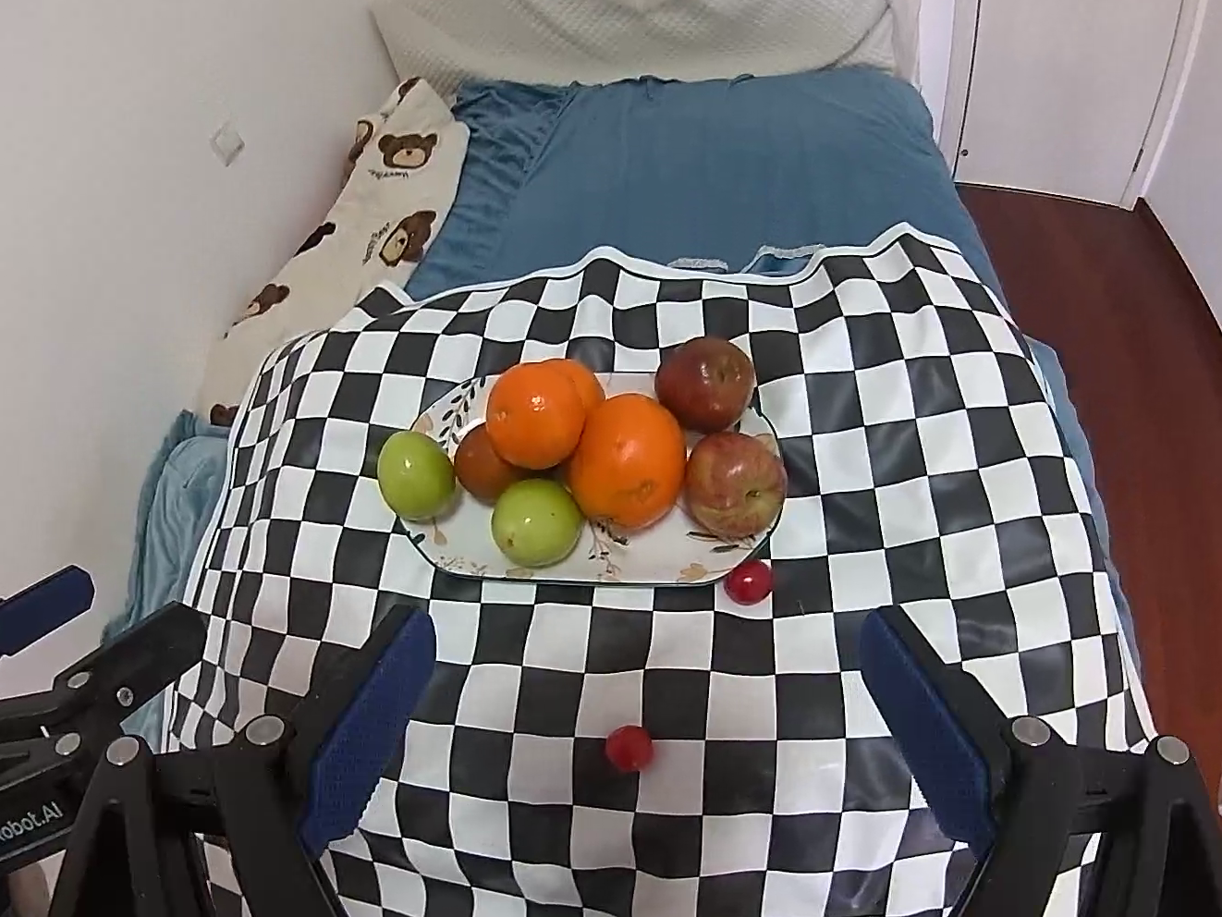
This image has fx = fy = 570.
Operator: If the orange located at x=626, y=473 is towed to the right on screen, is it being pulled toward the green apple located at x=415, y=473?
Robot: No.
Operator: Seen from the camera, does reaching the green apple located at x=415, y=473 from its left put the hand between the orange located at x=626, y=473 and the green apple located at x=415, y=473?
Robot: No.
